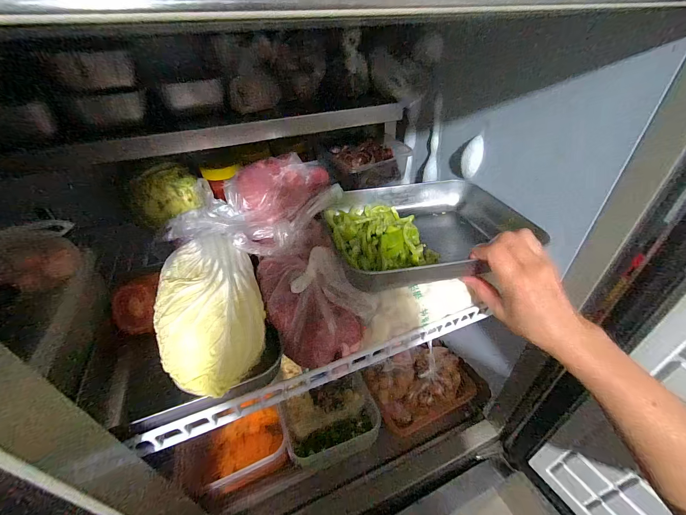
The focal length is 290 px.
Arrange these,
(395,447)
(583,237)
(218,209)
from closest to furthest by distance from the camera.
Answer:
1. (583,237)
2. (218,209)
3. (395,447)

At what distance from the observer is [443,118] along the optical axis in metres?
0.472

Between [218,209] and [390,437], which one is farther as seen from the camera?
[390,437]

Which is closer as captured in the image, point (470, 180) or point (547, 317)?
point (547, 317)

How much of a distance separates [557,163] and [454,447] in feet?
1.729

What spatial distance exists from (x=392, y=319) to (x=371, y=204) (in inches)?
7.59

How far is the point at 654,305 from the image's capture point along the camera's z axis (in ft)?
0.962

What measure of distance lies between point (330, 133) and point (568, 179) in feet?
1.186

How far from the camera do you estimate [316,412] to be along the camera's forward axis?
45.7cm

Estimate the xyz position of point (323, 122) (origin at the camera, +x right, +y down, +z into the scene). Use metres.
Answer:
(-0.034, -0.236, 0.512)

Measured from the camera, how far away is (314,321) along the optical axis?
321 mm

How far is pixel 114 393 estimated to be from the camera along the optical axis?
29.6 centimetres

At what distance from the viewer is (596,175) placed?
0.997ft

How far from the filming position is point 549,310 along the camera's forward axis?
272mm

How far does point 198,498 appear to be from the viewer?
407 millimetres

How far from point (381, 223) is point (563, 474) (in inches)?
19.19

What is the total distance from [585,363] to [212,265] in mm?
377

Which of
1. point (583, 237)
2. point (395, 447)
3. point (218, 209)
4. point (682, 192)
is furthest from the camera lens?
point (395, 447)

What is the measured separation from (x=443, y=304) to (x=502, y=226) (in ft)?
0.463

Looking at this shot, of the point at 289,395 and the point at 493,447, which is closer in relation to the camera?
the point at 289,395

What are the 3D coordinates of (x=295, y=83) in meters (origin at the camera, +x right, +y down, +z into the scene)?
(-0.077, -0.279, 0.472)

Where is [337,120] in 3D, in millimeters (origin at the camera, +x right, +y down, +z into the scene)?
(-9, -240, 514)

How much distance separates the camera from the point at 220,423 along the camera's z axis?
11.41 inches
